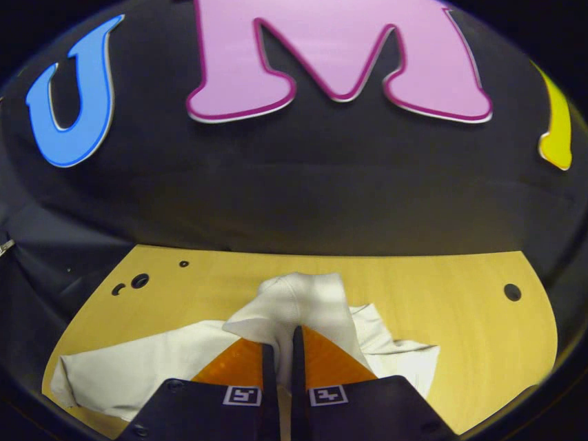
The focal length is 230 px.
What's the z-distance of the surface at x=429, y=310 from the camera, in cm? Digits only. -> 31.0
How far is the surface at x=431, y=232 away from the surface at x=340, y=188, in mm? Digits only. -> 215
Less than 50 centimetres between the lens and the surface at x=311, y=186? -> yes
